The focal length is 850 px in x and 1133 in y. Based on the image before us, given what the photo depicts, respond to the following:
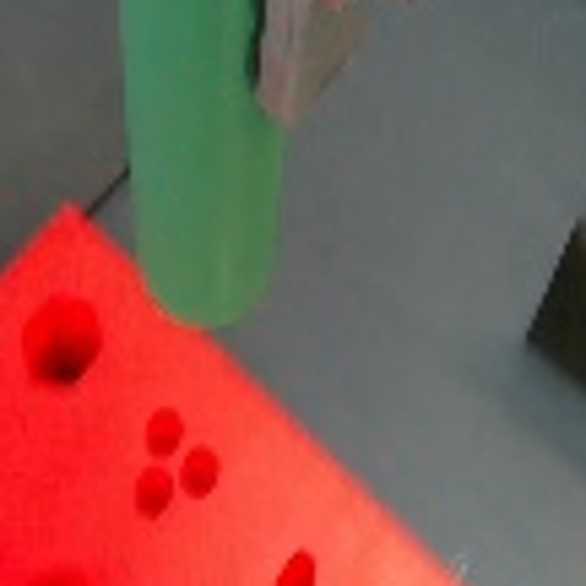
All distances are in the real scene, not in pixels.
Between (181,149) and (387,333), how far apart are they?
0.313m

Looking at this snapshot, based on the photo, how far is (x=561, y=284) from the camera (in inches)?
16.78

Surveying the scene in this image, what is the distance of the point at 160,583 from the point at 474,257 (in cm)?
23.2

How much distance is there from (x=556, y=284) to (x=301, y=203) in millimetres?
137

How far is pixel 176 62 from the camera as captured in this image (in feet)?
0.449

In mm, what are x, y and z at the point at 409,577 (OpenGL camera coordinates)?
(43, -81, -349)

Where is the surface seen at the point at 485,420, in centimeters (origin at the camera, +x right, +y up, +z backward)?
(9.2, -4.5, -44.0)

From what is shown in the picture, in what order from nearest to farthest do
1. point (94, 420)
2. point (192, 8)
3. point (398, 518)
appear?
1. point (192, 8)
2. point (94, 420)
3. point (398, 518)

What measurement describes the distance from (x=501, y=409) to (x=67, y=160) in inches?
9.54

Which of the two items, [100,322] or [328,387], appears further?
[328,387]

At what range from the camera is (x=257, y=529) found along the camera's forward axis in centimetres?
34.9

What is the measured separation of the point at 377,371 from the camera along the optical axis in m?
0.445

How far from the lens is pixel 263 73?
5.36 inches

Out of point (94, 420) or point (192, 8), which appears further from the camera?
point (94, 420)

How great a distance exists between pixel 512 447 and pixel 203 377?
158 millimetres

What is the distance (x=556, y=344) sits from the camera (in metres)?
0.450

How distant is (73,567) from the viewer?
0.333 metres

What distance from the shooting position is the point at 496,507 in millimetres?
421

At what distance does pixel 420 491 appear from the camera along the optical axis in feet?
1.378

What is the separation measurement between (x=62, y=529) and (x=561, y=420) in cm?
24.7

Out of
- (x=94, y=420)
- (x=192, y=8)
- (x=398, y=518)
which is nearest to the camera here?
(x=192, y=8)

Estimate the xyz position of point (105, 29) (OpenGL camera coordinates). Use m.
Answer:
(-0.105, 0.110, -0.460)
